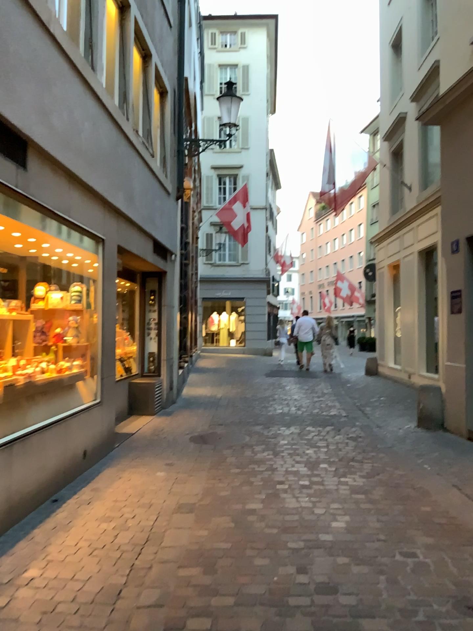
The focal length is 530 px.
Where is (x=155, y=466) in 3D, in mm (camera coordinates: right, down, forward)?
(-749, 1467, 4926)

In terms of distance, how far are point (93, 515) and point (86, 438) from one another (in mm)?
1399

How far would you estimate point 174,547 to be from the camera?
125 inches

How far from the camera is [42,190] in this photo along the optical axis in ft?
12.4

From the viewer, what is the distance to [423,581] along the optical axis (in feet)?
9.04

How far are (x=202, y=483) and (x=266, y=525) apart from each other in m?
1.04

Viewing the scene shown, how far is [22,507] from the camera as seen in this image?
360 centimetres

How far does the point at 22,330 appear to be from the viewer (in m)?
4.43

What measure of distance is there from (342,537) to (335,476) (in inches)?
52.2

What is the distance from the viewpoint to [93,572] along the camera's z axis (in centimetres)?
286

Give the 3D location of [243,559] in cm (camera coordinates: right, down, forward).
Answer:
(5, 142, 300)

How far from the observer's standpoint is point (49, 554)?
3.02 metres

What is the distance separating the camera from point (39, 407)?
4.03 metres

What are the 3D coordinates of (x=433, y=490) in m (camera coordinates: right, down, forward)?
(1.61, 1.48, 4.28)

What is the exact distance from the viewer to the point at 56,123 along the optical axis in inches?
156

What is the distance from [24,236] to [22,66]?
4.61 feet
